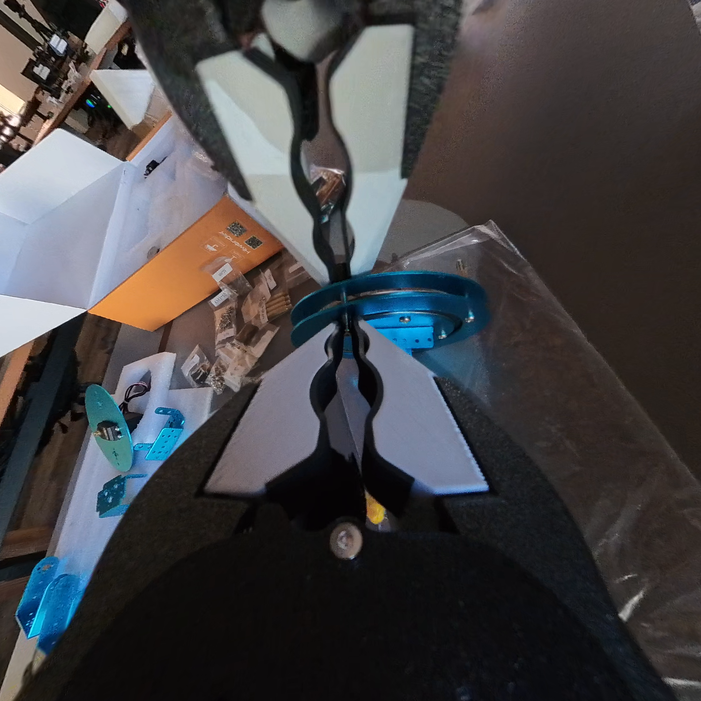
The distance between the lens and the open white box at 64,212 is 565 millimeters.
The image puts the table at 588,133 at a depth of 220 millimeters.
In the real scene, the orange box at 171,280 and the table at 588,133 are separated by 442 millimeters, point to point.
The estimated depth of the orange box at 171,280 from the camera is 376 millimeters.
The teal disc at 108,428 is at a depth of 360 millimeters.
Comparing how far the point at 403,410 and the point at 460,147 are from the camera, the nearer is the point at 403,410.
The distance from the camera to the point at 491,509 comes out to 60 millimeters.
